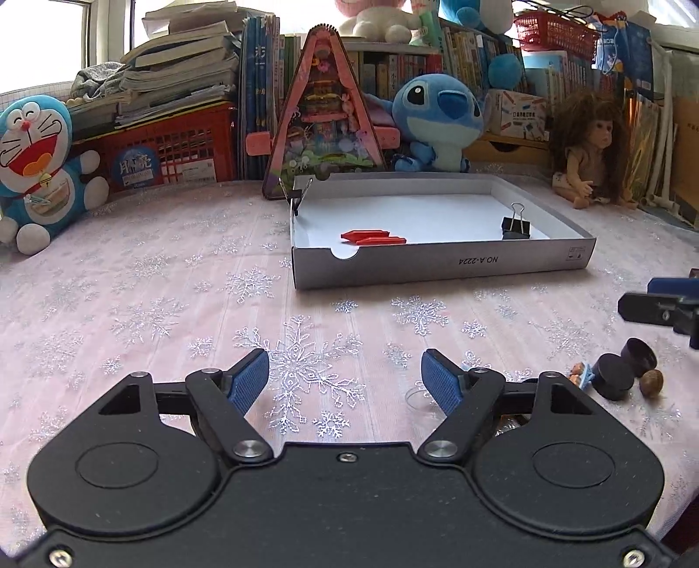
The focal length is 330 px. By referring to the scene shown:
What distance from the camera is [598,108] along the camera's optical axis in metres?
0.411

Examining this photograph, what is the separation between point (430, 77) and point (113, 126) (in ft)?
1.730

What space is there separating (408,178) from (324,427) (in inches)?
14.78

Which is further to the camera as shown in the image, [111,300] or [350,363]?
[111,300]

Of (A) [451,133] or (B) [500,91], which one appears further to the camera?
(B) [500,91]

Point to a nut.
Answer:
(651, 383)

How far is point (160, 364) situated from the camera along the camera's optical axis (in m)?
0.177

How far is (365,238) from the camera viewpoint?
301 millimetres

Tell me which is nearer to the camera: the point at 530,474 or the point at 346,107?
the point at 530,474

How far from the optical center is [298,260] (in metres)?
0.236

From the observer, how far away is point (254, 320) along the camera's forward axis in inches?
8.57

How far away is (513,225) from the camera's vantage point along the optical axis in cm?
34.1

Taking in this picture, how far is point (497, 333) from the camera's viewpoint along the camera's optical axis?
0.206 meters

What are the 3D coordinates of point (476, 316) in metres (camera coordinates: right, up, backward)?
(0.093, -0.030, -0.221)

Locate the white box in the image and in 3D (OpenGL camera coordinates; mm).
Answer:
(441, 262), at (75, 9, -251)

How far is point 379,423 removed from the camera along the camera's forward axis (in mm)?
152

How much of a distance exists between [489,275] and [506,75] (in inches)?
19.64

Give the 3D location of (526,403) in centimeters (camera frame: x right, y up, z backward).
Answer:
(5.7, -4.1, -8.6)

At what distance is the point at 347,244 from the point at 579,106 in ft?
1.720
